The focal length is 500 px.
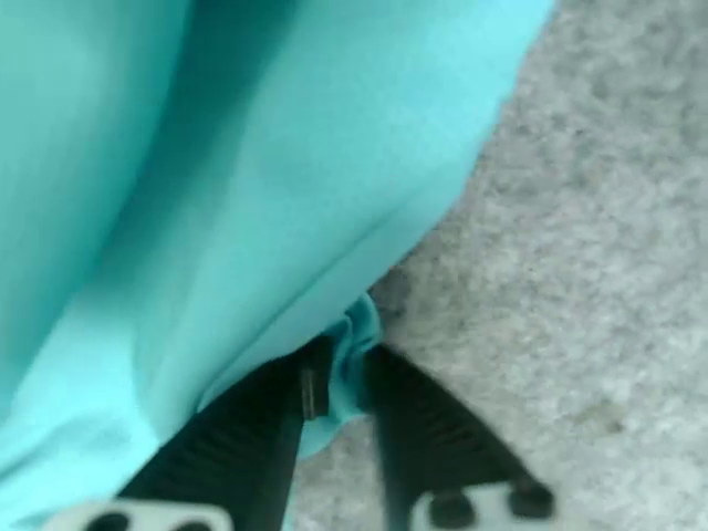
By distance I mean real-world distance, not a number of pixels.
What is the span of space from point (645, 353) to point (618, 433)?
0.089ft

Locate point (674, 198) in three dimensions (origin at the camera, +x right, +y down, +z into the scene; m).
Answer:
(0.070, -0.015, 0.109)

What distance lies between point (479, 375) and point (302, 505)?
2.60 inches

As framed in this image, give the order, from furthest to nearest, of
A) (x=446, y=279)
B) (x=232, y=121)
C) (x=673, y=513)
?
(x=673, y=513) → (x=446, y=279) → (x=232, y=121)

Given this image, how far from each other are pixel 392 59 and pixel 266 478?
77 millimetres

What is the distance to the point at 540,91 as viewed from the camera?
9.8 centimetres

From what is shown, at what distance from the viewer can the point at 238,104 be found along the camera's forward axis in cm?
9.3

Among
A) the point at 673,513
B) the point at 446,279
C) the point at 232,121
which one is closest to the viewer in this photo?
the point at 232,121

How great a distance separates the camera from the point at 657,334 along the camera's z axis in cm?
12.5

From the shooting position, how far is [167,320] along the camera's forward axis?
0.362 feet

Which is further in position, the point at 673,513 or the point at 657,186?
the point at 673,513

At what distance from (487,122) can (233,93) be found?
1.92 inches

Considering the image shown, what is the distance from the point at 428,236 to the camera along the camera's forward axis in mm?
111

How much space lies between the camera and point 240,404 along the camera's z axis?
10.4cm

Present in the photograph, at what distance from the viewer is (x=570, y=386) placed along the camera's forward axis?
0.432 feet

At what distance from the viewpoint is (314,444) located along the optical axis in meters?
0.13

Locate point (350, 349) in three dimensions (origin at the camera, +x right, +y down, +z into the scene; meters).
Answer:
(-0.001, 0.020, 0.119)

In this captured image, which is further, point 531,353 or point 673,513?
point 673,513

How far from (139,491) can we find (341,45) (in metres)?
0.08

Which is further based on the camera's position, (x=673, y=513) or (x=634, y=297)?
(x=673, y=513)

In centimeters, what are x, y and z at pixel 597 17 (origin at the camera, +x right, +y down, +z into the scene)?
(4.5, -4.6, 9.3)

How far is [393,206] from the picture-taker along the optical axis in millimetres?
101
